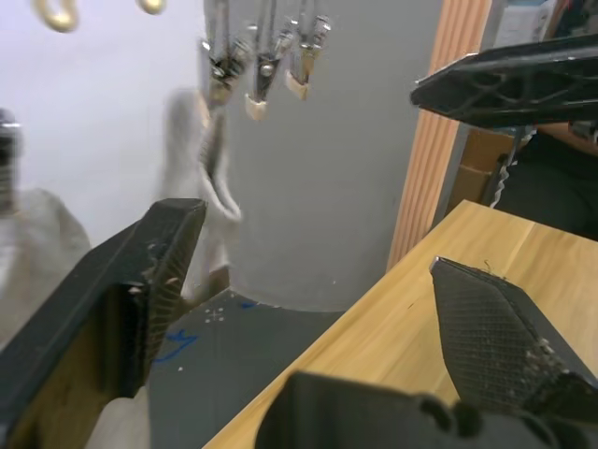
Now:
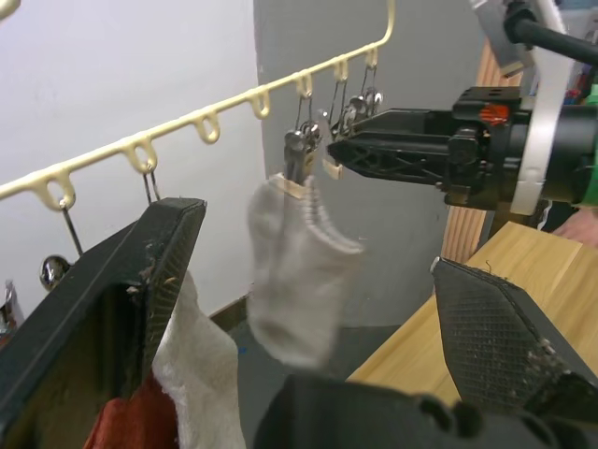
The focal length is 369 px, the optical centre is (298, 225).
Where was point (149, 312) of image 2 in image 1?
on the gripper
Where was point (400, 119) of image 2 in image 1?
moved
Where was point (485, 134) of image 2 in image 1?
moved
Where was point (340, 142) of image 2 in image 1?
moved
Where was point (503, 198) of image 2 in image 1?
moved
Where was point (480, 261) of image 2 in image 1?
[435, 240]
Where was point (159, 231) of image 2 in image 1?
on the gripper
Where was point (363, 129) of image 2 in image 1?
moved
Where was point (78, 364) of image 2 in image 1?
on the gripper
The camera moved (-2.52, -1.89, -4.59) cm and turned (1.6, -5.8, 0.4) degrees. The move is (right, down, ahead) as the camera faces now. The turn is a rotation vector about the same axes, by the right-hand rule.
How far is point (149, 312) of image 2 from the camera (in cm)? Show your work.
Same point in image 1: it moves with the camera, so can't triangulate
Depth by eye: about 6.6 cm
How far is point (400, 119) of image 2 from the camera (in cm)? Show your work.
Same point in image 1: it moved, so can't triangulate
Depth by eye: about 20.6 cm
